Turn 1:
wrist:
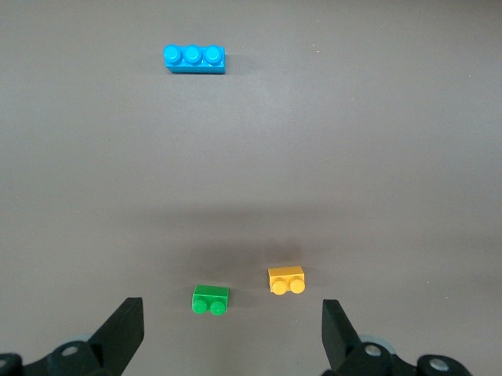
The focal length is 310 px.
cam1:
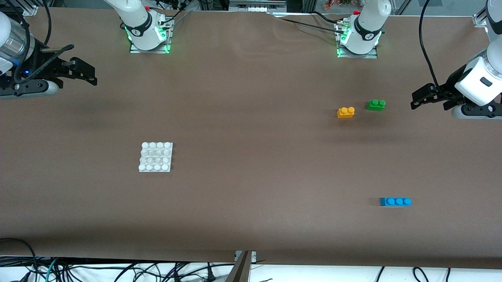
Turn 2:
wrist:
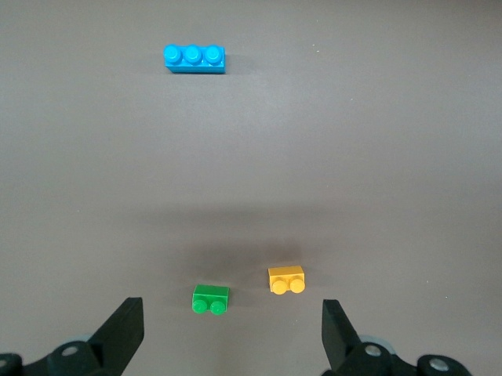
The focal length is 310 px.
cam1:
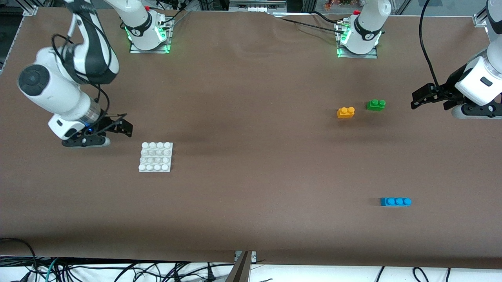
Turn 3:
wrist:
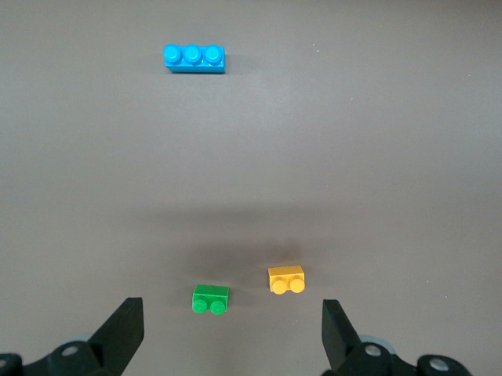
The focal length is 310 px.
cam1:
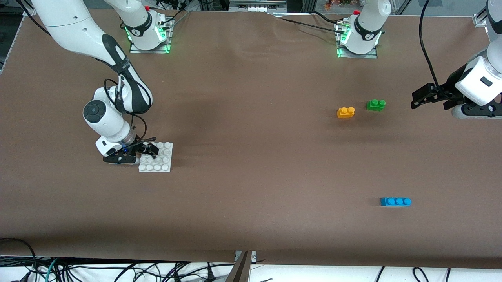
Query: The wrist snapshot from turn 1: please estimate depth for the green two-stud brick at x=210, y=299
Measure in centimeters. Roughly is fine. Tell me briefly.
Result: Roughly 54 centimeters.
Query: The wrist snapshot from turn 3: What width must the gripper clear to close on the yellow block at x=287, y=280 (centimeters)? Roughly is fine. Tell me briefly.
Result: Looks like 6 centimeters.
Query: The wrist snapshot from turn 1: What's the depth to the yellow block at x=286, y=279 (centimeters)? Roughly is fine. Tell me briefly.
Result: About 54 centimeters from the camera.
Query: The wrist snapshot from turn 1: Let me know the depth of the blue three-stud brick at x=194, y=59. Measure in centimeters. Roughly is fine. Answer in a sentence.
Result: It's 47 centimeters away.
